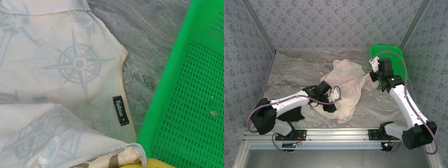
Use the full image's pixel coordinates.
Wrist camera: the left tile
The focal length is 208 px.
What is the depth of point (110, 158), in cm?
8.6
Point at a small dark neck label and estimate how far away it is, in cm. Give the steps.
Position in the image: (120, 110)
Edge pixels: (116, 96), (125, 124)
Span in pixels = sqrt((125 - 116)**2 + (124 - 96)**2) = 29 px
Real span ~ 5.0 cm
Distance from the camera = focal length * real span / span in pixels = 208 * 5.0 / 29 = 35.9 cm
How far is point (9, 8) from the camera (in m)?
0.352
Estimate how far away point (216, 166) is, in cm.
35.5
